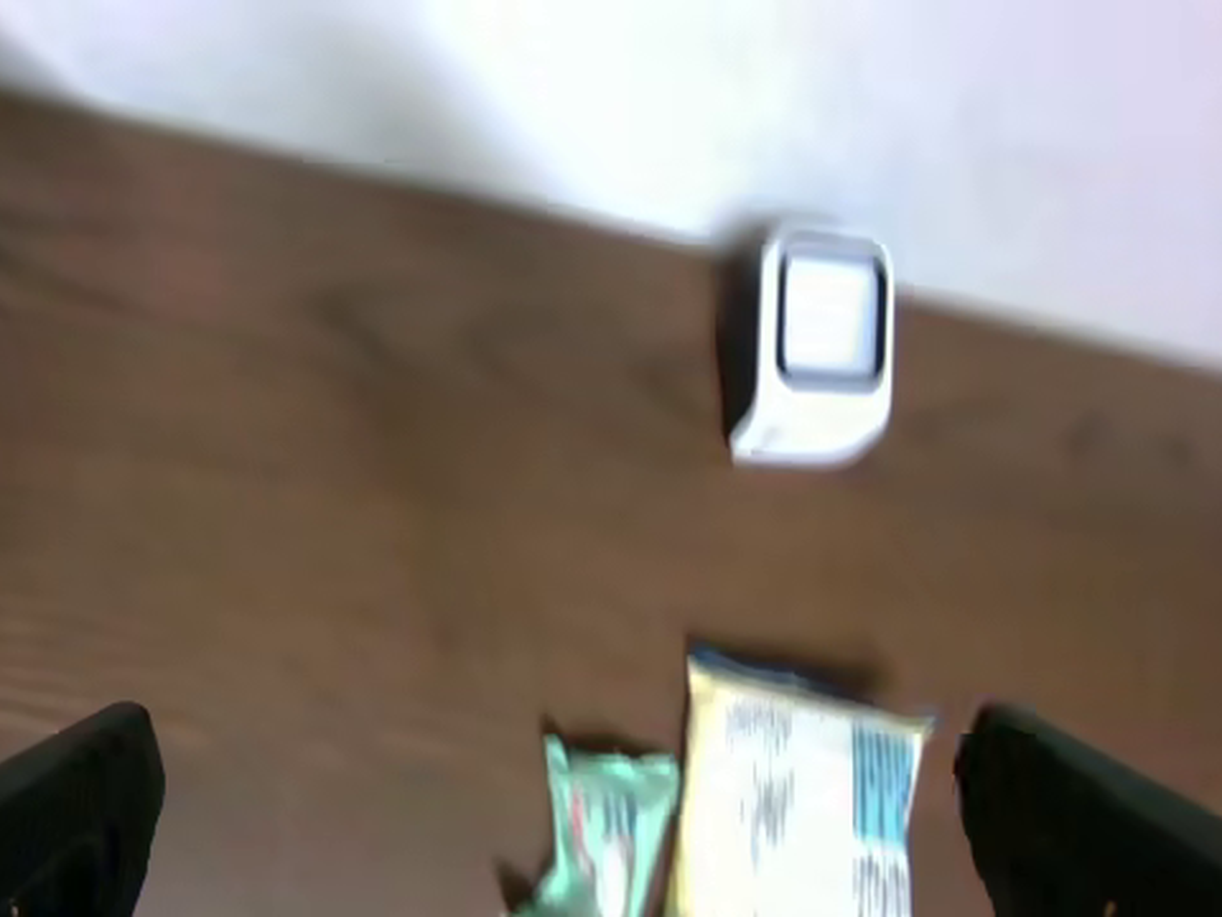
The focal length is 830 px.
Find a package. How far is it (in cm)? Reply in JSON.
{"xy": [805, 760], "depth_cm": 41.2}
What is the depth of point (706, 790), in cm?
42.3
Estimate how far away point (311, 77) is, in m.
0.459
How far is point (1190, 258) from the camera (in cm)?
53.2
